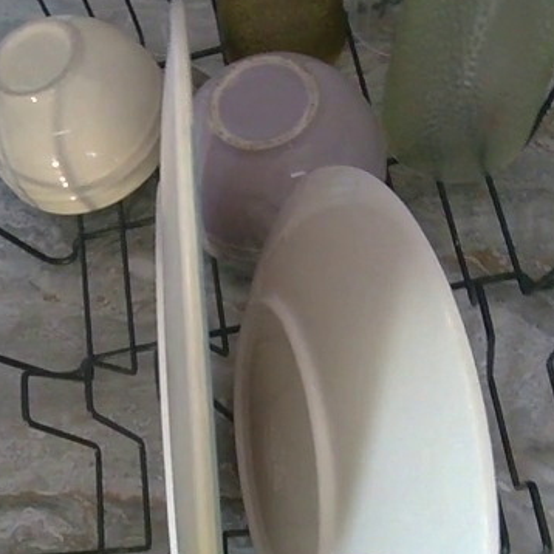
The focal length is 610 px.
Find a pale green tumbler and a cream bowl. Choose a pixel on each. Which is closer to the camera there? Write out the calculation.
Pale green tumbler: at (474, 61), depth ≈ 25.1 cm
Cream bowl: at (71, 92), depth ≈ 30.7 cm
Depths: 25.1 < 30.7
Closer: pale green tumbler
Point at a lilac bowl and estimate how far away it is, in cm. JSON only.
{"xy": [277, 116], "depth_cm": 27.1}
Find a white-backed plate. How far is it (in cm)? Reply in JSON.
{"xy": [362, 426], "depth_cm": 15.3}
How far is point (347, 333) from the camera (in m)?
0.160
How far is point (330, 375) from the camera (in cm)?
16.4
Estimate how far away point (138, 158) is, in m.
0.336
